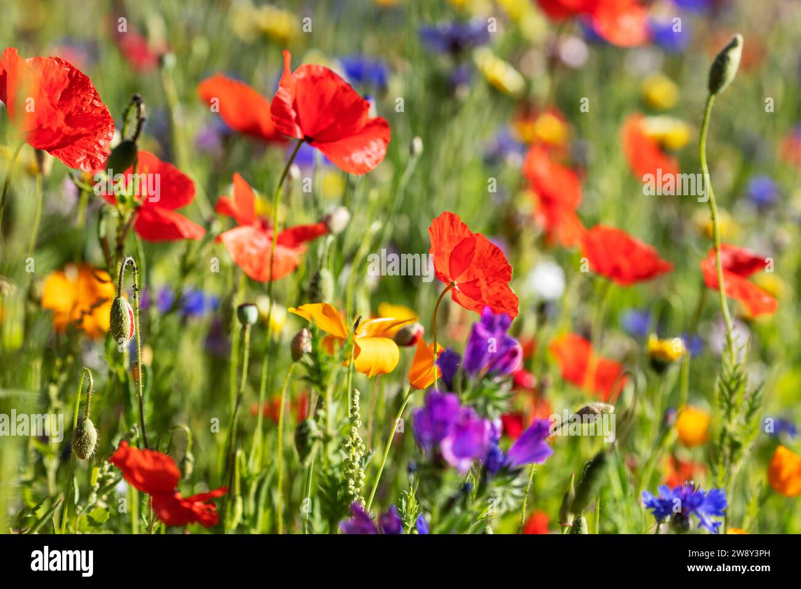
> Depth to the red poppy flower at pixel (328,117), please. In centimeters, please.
66.0
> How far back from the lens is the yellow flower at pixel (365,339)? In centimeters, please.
62.2
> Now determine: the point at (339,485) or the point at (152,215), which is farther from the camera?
point at (152,215)
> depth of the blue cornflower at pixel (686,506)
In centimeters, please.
63.8
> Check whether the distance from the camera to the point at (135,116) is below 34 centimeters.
no
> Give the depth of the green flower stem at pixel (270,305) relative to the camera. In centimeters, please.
67.0
